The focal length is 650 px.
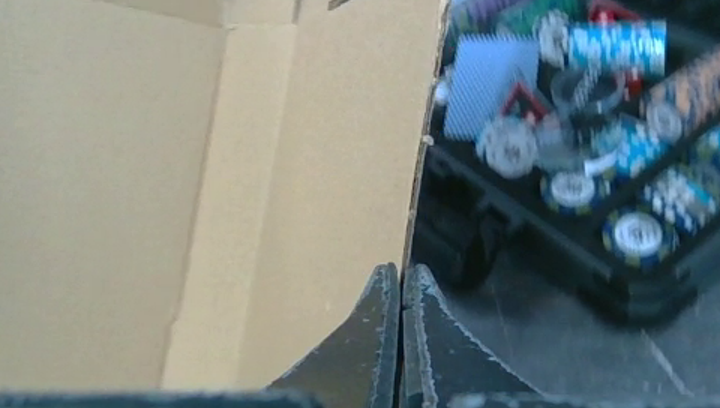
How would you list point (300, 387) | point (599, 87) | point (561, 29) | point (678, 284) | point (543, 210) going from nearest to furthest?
point (300, 387) → point (678, 284) → point (543, 210) → point (599, 87) → point (561, 29)

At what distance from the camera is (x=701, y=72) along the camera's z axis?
41.4cm

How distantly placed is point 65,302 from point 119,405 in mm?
359

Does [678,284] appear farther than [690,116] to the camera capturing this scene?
No

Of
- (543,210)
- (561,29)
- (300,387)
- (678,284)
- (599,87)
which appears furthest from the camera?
(561,29)

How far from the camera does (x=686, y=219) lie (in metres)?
0.352

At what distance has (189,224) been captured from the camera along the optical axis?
36.0 cm

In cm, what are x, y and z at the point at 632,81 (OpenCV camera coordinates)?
(19.3, -8.6, 44.4)

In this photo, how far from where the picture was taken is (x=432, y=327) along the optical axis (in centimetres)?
10.2

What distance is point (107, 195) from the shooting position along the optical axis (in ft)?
1.181

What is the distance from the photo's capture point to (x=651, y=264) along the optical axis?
1.137 ft

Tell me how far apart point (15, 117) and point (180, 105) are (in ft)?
0.280

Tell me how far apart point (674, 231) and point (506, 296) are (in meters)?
0.115

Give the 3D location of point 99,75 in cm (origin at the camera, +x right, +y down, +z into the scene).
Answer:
(-13.9, -6.9, 35.9)

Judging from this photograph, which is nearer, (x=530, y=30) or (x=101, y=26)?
(x=101, y=26)

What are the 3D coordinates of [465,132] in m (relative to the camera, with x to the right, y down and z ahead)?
(0.077, -0.051, 0.464)

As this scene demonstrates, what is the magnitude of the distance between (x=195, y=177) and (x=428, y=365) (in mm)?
292

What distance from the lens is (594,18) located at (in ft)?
1.650

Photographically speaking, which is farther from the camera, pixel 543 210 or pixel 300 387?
pixel 543 210

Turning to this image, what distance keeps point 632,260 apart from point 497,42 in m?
0.212

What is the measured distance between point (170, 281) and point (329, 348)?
0.283 metres

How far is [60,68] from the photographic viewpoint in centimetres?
35.7

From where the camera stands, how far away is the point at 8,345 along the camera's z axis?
0.358 m
